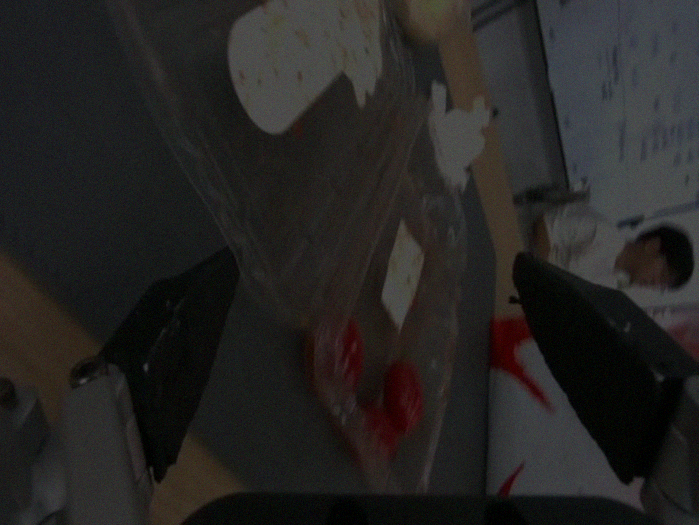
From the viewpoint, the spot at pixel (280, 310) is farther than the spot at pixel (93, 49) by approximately 5.1 centimetres.
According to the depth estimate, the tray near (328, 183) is 19.5 centimetres from the camera.
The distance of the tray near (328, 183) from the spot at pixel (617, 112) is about 343.0 centimetres.
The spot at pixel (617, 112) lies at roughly 275.2 centimetres from the camera.
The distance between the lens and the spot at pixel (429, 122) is 33.1 centimetres.
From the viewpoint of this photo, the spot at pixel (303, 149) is 18.1 centimetres away.
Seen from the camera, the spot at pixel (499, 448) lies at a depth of 35.3 centimetres.
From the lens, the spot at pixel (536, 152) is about 327.6 centimetres away.
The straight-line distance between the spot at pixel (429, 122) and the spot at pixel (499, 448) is 24.9 centimetres.
